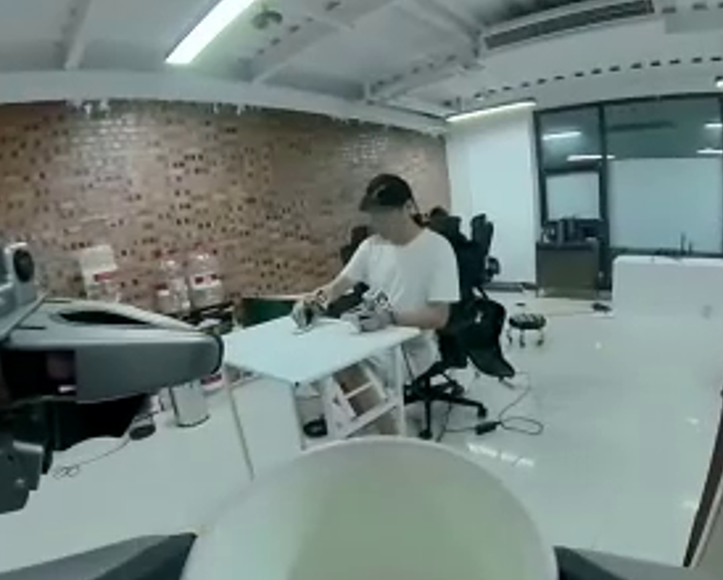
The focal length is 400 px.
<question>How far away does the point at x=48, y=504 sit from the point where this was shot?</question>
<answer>about 1638 mm</answer>
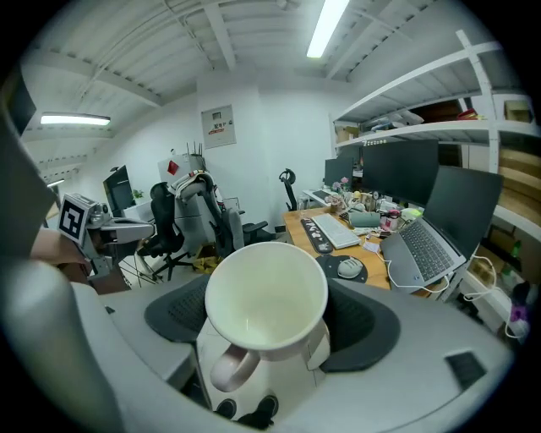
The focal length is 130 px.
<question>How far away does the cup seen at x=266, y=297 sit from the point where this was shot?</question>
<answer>about 93 mm</answer>
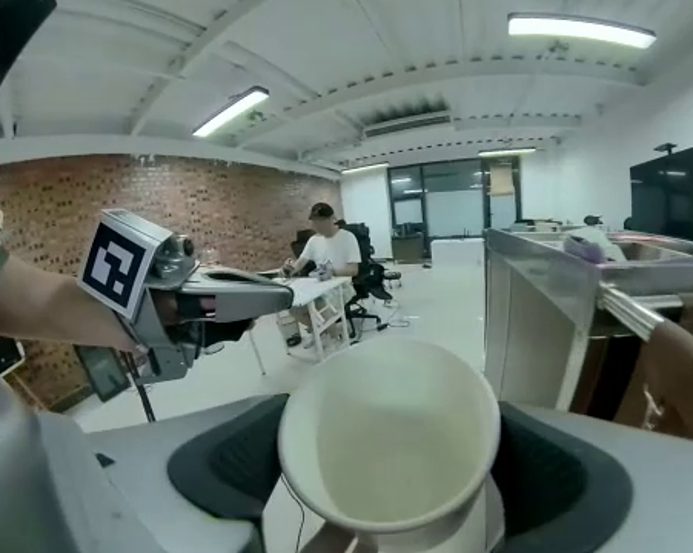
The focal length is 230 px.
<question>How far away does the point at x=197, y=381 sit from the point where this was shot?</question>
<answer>about 1931 mm</answer>
